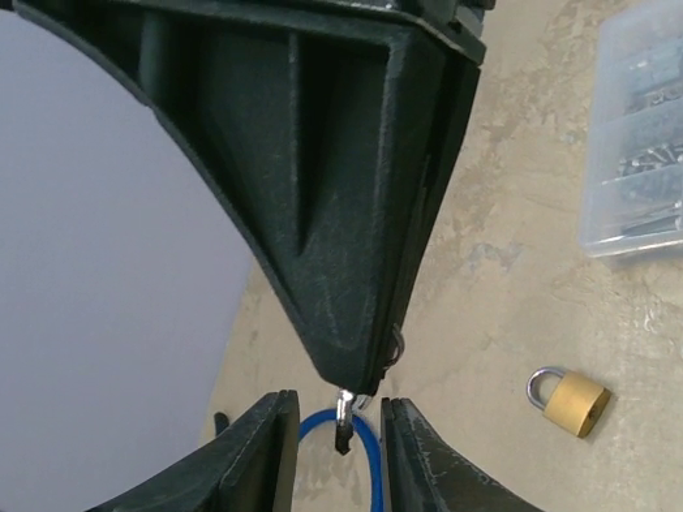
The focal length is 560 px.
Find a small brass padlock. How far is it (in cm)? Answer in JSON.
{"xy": [572, 409], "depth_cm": 36.5}
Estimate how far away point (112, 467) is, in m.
0.680
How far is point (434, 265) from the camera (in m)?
0.535
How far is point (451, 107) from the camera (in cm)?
13.1
